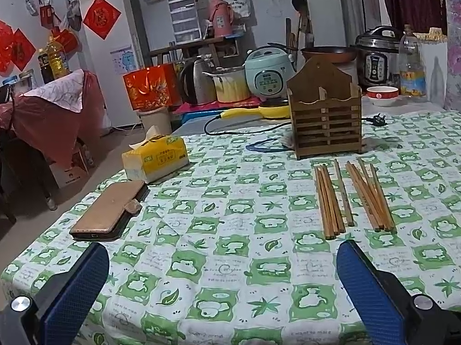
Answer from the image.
The yellow tissue pack at pixel <158, 156> vs the slatted brown wooden utensil holder at pixel <325, 102>: smaller in real life is the yellow tissue pack.
The slatted brown wooden utensil holder at pixel <325, 102>, when compared with the tan case at pixel <104, 220> in the photo, sits on the right.
In image terms, the vertical direction the slatted brown wooden utensil holder at pixel <325, 102> must move to reach the tan case at pixel <104, 220> is down.
In this photo, the way the slatted brown wooden utensil holder at pixel <325, 102> must go, left or right, to reach the yellow tissue pack at pixel <158, 156> is left.
In this shot, the vertical image direction of the yellow tissue pack at pixel <158, 156> with respect to the slatted brown wooden utensil holder at pixel <325, 102> is down.
